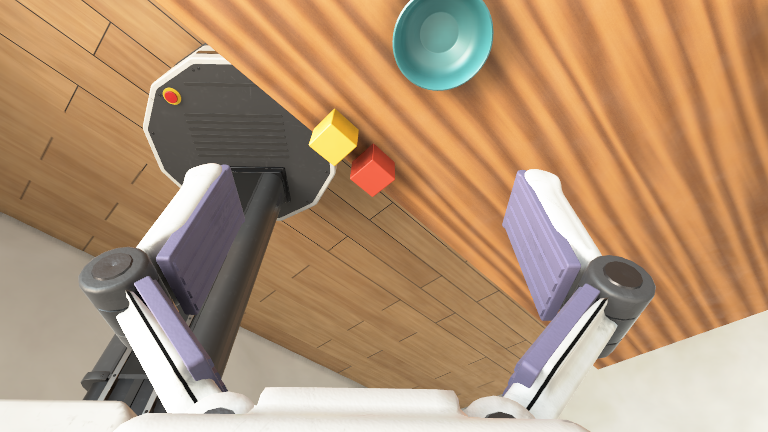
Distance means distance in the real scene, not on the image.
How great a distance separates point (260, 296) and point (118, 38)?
1.29 m

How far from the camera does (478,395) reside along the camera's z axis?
8.921 feet

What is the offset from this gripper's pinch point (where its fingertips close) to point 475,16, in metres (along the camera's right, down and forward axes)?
(0.115, -0.234, 0.324)

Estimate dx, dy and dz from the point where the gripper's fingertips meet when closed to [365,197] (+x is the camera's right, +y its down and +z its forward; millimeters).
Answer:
(-73, -69, 1436)

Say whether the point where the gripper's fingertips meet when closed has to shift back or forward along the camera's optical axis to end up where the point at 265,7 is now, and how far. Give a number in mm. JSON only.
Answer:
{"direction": "forward", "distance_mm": 337}

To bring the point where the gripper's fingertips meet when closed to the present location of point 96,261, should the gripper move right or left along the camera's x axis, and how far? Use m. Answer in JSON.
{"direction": "left", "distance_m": 0.066}

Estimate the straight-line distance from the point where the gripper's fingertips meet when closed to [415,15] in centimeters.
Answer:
40.8

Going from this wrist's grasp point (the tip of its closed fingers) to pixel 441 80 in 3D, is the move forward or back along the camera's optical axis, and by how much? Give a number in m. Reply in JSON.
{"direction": "forward", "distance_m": 0.363}

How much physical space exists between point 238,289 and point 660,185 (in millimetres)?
848

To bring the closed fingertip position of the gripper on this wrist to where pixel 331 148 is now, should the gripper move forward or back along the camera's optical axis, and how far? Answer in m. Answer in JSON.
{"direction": "forward", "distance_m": 0.409}

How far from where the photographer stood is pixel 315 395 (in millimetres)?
60

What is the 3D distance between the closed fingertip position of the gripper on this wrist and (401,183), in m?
0.51

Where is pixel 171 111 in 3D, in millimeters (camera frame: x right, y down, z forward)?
(-595, -292, 1062)

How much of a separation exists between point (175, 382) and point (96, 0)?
1467mm

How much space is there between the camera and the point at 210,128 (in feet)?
3.59

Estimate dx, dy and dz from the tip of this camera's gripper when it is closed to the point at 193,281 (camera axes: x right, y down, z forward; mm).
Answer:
(-50, 26, -30)

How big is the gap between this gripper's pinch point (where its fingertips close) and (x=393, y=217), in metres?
1.51

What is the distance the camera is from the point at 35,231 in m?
1.70

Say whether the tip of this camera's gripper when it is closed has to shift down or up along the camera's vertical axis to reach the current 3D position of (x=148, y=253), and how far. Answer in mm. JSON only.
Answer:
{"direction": "down", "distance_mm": 17}

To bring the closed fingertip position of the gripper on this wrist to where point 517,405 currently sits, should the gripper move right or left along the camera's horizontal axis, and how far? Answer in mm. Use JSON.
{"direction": "right", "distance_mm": 27}
